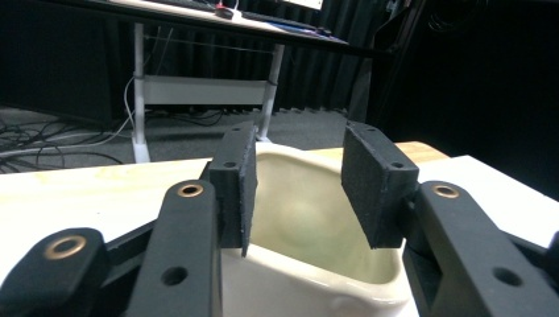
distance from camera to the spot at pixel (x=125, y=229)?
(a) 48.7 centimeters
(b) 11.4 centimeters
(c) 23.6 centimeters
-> (c) 23.6 centimeters
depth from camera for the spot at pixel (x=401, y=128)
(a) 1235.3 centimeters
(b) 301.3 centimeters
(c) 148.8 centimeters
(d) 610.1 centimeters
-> (c) 148.8 centimeters
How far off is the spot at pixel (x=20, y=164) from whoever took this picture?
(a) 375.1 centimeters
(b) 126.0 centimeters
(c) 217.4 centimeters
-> (b) 126.0 centimeters
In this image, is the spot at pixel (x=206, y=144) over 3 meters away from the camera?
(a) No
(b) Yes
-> (a) No
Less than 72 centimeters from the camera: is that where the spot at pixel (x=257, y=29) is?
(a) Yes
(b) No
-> (b) No
